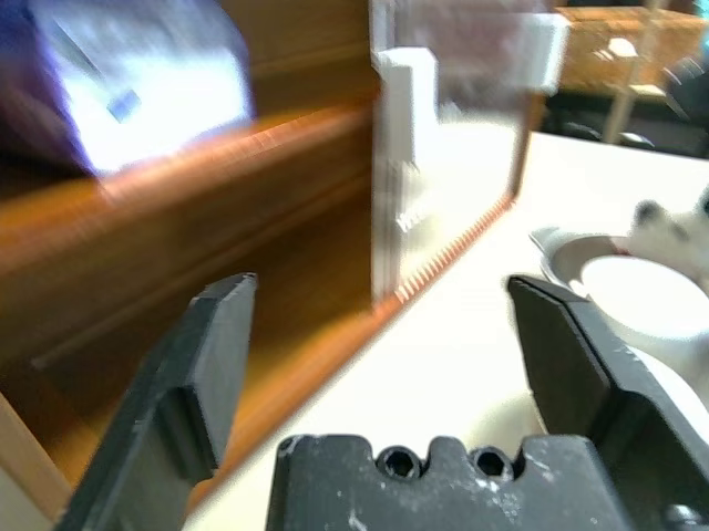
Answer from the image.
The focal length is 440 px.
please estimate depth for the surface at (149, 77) Around 0.168 m
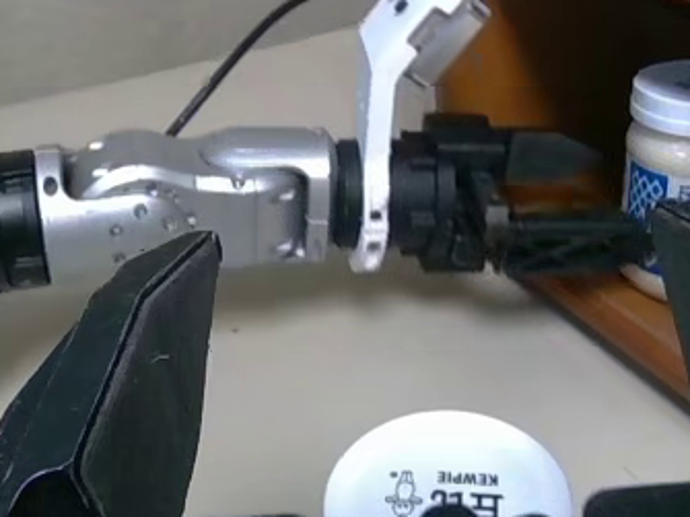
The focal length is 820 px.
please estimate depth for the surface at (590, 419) Around 0.320 m
